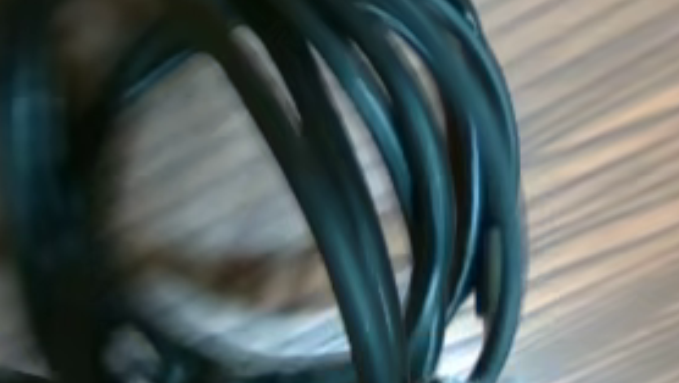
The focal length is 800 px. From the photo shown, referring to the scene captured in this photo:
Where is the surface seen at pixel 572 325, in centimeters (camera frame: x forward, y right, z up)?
(22.1, 6.6, -3.8)

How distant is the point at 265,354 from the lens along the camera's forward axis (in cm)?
20.1

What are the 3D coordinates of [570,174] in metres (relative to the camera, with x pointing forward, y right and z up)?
(0.210, 0.063, 0.005)

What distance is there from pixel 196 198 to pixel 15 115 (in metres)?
0.042

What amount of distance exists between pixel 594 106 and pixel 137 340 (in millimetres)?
129

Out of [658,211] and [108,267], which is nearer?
[108,267]

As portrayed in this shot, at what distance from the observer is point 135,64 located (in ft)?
0.572

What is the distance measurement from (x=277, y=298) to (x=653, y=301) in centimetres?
11.0

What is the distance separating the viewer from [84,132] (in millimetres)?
177

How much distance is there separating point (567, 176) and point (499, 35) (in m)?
0.044

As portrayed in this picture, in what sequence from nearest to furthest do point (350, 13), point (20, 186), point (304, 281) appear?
point (350, 13) → point (20, 186) → point (304, 281)

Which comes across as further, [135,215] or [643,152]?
[643,152]

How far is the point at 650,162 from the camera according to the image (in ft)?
0.707

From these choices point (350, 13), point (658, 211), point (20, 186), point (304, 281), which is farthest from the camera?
point (658, 211)

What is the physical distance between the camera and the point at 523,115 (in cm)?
20.2

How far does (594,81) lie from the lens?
0.205 meters

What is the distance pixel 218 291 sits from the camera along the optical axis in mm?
194

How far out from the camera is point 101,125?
0.581 feet

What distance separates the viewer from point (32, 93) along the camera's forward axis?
169 millimetres

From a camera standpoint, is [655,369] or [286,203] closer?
[286,203]

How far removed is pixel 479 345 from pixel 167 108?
101 mm

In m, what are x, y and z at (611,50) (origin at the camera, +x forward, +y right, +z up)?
(0.203, 0.072, 0.037)

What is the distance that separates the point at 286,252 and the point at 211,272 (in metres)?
0.018
